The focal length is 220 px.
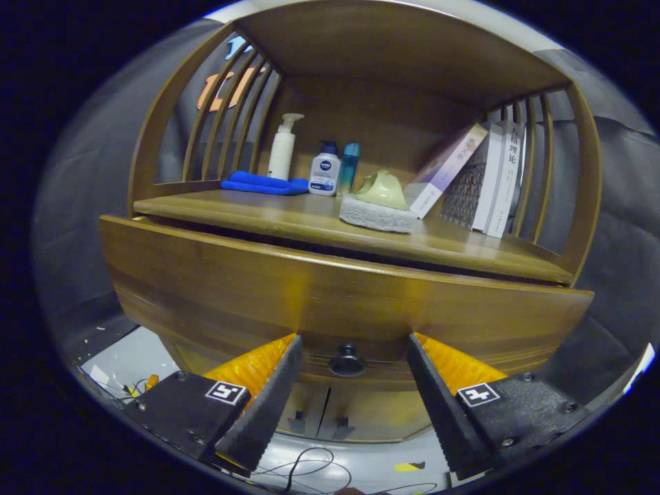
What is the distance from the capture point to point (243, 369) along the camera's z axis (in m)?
0.094

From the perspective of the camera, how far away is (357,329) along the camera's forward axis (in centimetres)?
14.0

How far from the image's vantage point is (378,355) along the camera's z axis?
0.478 ft

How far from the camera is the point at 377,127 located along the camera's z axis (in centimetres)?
46.3

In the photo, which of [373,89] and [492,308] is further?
[373,89]

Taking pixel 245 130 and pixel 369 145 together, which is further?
pixel 369 145

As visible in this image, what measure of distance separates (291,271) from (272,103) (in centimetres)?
56.6

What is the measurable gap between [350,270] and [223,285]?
0.090 metres

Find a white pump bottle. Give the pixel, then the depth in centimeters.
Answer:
(282, 148), 43.6 centimeters

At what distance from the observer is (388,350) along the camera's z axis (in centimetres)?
14.4

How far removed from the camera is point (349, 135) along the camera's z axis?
0.480 meters

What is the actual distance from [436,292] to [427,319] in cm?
2.5

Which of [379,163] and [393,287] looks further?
[379,163]

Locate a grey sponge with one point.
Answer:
(381, 212)

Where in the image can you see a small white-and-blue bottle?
(325, 168)

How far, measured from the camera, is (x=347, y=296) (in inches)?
5.21

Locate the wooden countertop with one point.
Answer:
[243,214]

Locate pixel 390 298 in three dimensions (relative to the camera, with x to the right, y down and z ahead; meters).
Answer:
(0.037, 0.036, 0.130)

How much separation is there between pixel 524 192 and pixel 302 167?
19.75 inches

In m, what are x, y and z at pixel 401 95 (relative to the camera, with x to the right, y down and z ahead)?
(0.165, -0.458, 0.416)

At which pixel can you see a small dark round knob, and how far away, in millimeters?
[347, 360], 132 millimeters

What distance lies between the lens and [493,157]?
10.39 inches

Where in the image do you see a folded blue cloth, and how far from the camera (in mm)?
(263, 183), 392 mm
